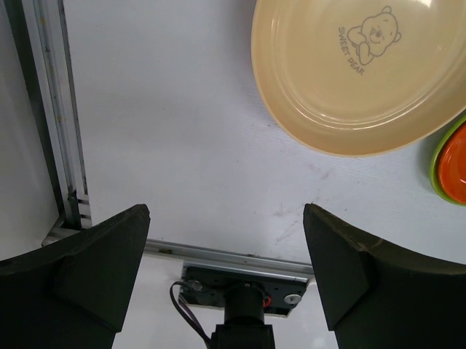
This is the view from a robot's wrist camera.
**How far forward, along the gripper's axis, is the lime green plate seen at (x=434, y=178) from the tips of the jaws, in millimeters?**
In the gripper's forward direction, the gap from the tips to the lime green plate seen at (x=434, y=178) measures 117 mm.

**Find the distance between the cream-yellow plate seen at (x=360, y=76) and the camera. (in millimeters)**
The camera sees the cream-yellow plate seen at (x=360, y=76) at a depth of 242 mm.

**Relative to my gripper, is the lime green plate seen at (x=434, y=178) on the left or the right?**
Measured against the claw, the lime green plate seen at (x=434, y=178) lies right.

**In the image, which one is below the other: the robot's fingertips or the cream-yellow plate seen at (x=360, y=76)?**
The robot's fingertips appear below the cream-yellow plate seen at (x=360, y=76) in the image.

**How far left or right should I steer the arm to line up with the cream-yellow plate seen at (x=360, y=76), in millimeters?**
The sideways correction needed to align the end effector with the cream-yellow plate seen at (x=360, y=76) is 113 mm to the right.

